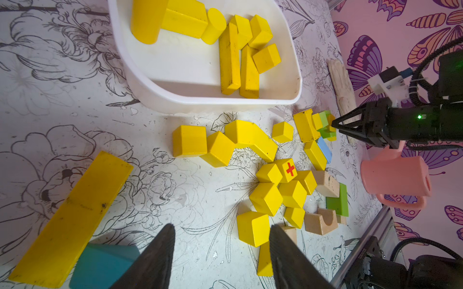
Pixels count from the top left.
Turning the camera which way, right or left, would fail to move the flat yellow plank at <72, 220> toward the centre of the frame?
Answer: Right
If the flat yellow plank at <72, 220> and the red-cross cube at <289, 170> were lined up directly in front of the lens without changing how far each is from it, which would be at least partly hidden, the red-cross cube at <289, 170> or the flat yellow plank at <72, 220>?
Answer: The red-cross cube
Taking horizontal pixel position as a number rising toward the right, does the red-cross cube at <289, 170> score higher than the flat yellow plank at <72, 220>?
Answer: Yes
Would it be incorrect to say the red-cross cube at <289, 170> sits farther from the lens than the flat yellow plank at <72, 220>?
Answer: No
